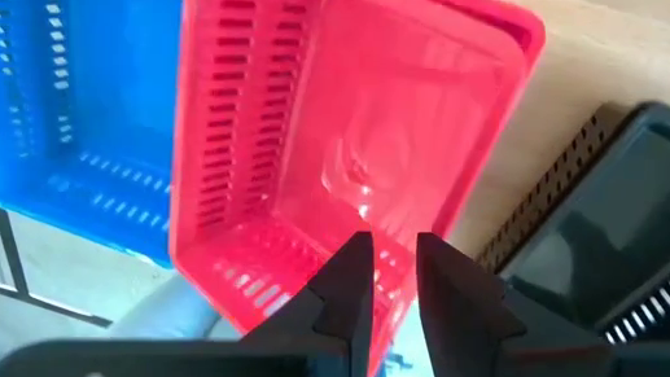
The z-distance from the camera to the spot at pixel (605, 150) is 14.5 cm.
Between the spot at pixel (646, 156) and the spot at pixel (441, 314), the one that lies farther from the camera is the spot at pixel (646, 156).
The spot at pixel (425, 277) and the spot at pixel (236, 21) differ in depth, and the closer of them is the spot at pixel (425, 277).
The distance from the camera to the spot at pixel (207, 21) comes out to 15.0 cm.
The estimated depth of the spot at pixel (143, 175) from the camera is 26.4 cm.
